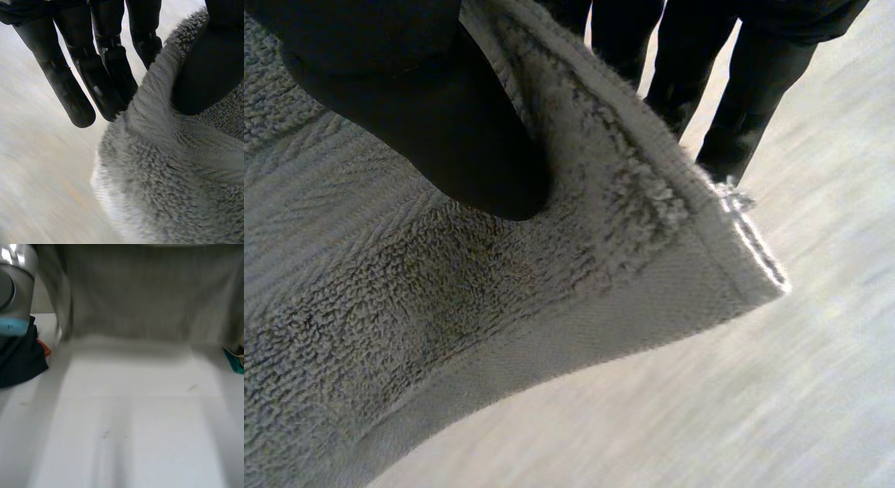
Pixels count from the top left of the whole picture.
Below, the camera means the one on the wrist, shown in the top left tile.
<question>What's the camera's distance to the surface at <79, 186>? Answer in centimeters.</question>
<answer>54.3 cm</answer>
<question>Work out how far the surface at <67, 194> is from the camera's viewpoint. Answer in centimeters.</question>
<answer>54.2 cm</answer>
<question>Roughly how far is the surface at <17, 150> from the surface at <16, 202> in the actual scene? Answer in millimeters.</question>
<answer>150 mm</answer>
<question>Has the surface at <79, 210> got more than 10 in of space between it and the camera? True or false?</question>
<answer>true</answer>
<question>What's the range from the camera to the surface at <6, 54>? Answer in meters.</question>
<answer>0.793 m</answer>
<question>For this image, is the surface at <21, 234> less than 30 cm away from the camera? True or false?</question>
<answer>false</answer>
